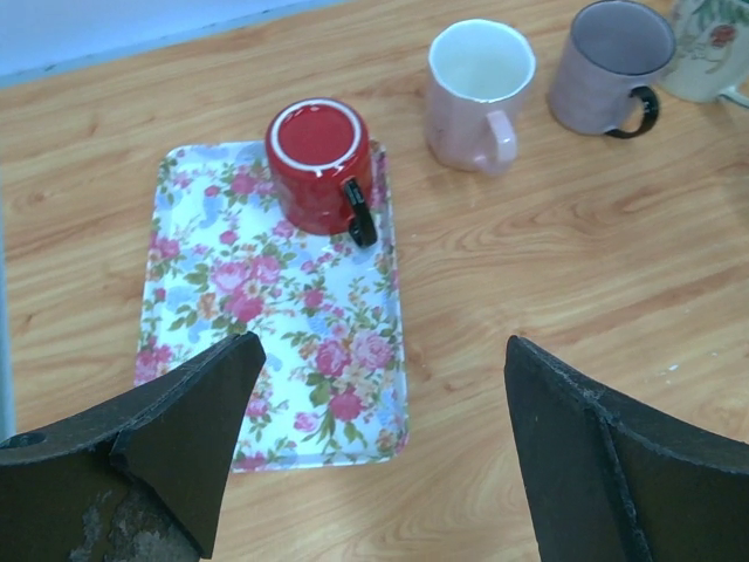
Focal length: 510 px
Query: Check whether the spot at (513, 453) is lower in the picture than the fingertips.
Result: yes
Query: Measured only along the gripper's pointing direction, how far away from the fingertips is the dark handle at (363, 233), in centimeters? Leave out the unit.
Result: 21.3
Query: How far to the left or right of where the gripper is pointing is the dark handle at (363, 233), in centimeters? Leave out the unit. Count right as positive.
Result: -1.4
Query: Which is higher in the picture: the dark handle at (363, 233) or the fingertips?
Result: the dark handle at (363, 233)
